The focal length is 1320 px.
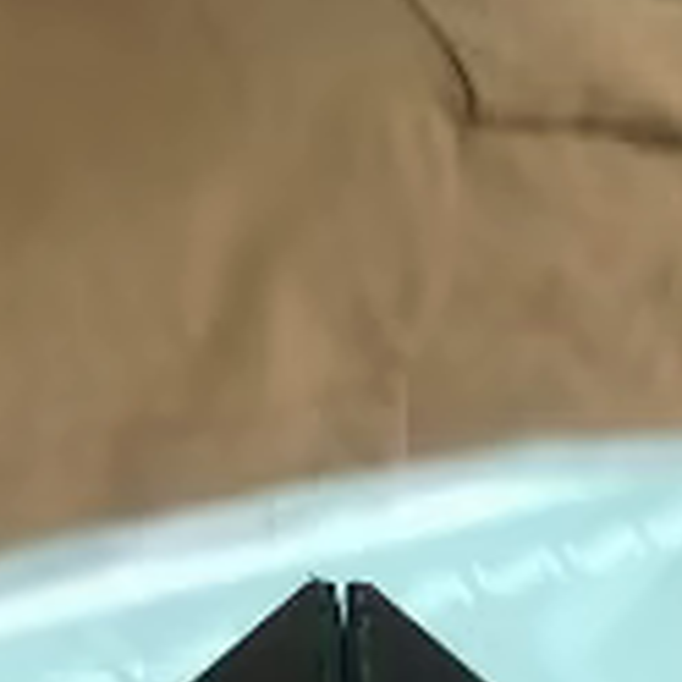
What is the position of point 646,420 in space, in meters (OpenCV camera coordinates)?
(0.091, 0.024, 0.390)

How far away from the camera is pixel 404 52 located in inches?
13.03

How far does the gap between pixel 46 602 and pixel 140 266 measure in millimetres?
75

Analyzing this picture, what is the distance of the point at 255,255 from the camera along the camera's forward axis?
0.31 meters

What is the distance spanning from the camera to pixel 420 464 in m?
0.34

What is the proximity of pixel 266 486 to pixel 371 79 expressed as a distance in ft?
0.33

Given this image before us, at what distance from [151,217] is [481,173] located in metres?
0.10

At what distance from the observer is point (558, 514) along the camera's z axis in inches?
14.57

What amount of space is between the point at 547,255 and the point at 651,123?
56 millimetres

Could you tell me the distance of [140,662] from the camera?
294 mm

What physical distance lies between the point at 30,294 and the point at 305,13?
0.09 metres

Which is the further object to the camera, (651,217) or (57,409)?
(651,217)

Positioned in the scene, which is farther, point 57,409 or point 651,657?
point 651,657

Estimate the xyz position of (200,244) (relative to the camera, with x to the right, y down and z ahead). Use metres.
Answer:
(-0.031, -0.022, 0.300)

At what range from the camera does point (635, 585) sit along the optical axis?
39.1cm

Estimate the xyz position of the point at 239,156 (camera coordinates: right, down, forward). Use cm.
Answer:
(-2.3, -4.2, 30.5)

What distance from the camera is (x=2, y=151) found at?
0.27m

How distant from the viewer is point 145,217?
0.29m

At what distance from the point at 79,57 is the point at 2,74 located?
0.02m

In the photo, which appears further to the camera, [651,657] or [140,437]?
[651,657]

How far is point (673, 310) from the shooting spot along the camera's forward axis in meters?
0.40
